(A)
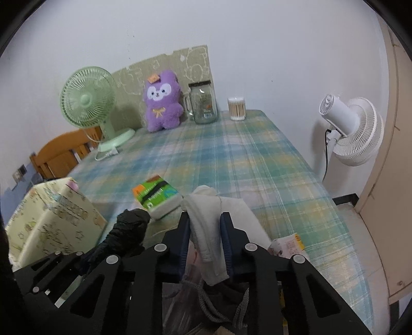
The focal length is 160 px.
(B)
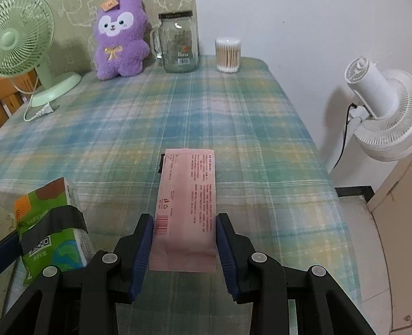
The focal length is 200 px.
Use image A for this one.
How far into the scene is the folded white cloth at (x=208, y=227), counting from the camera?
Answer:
4.3 inches
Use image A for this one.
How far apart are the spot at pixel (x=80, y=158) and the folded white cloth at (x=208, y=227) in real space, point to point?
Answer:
37.2 inches
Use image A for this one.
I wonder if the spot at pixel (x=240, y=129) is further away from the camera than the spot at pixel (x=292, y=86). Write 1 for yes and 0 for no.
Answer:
0
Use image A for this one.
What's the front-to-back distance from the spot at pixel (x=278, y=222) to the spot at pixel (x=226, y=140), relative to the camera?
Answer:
7.7 inches
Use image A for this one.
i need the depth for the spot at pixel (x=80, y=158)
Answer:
27.7 inches
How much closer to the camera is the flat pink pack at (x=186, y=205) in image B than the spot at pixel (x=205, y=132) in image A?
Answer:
12.1 inches
